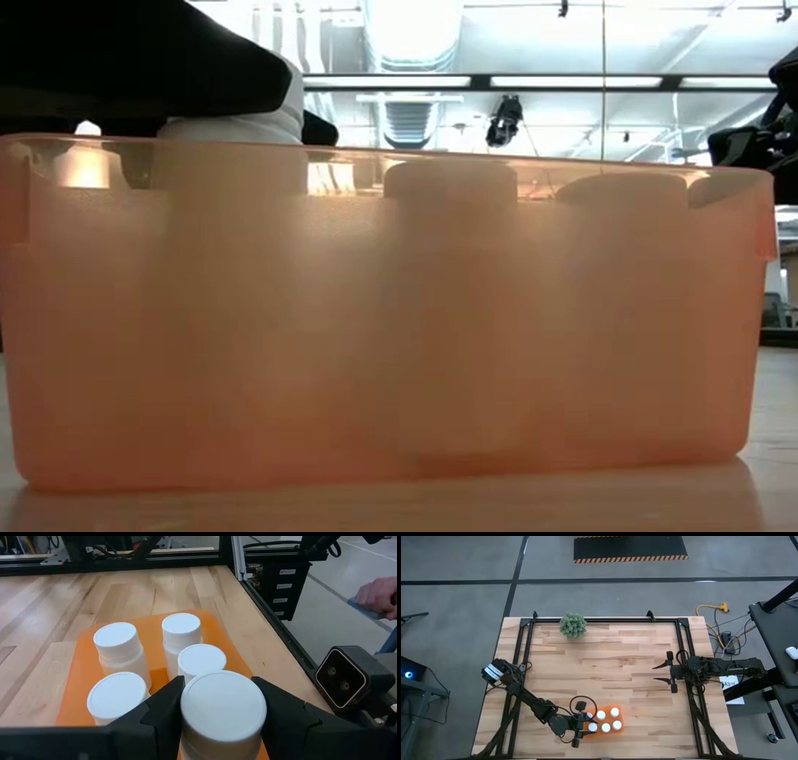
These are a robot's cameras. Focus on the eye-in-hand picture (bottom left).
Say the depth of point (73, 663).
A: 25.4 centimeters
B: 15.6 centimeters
A

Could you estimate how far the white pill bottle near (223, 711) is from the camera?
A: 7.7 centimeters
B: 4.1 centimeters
A

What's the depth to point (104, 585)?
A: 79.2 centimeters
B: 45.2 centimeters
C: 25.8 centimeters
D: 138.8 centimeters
B

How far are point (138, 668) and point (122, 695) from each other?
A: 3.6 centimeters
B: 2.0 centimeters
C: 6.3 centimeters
C

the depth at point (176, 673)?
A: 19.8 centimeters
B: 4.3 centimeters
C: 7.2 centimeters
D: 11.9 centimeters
A

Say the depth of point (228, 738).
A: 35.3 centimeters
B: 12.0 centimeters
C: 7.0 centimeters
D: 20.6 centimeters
C

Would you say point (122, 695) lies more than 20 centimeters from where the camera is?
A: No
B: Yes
A

